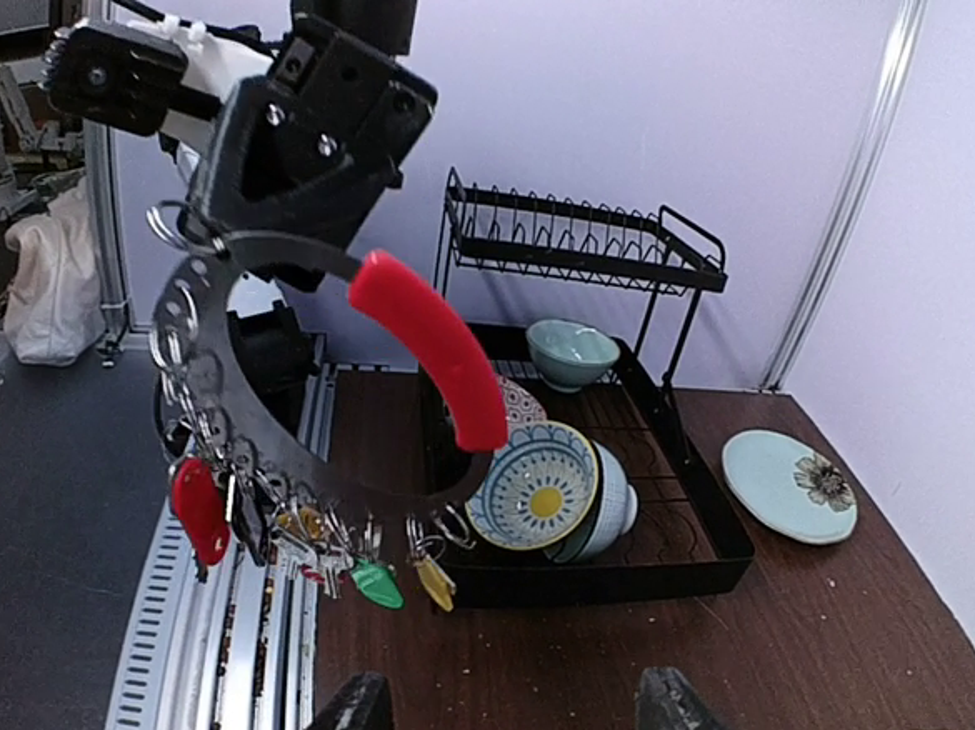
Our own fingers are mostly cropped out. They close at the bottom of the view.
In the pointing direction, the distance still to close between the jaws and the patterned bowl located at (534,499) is thirty-seven centimetres.
